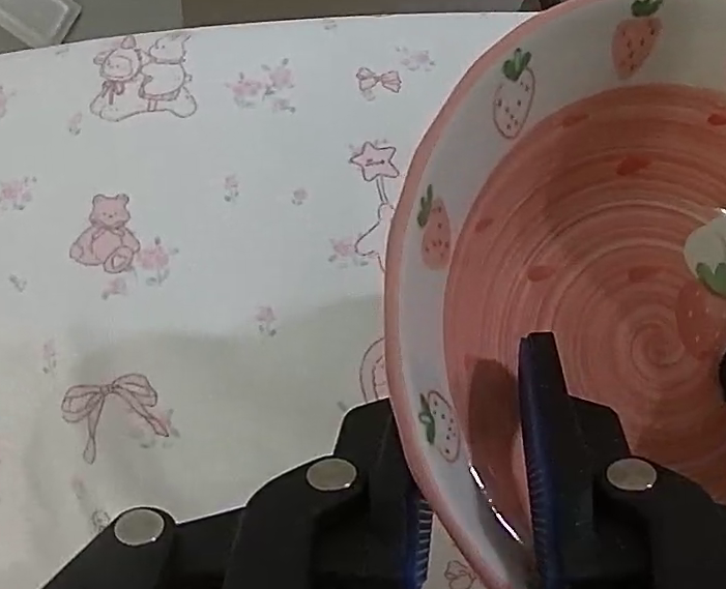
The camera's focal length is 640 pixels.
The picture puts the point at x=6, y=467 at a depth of 17 cm.
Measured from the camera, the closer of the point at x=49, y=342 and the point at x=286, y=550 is the point at x=286, y=550.
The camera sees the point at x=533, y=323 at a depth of 13 cm.
